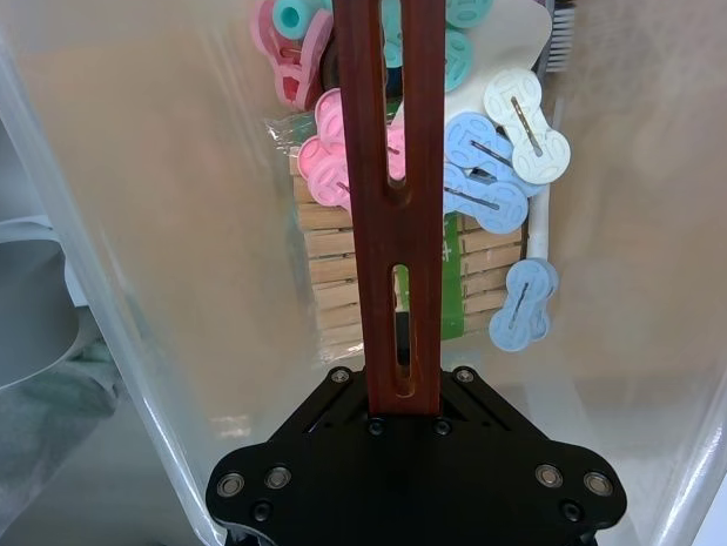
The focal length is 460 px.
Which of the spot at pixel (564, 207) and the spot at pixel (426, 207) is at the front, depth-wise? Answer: spot at pixel (426, 207)
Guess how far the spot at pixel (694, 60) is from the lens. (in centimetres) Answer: 20.8
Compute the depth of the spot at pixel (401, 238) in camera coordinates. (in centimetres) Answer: 10.6
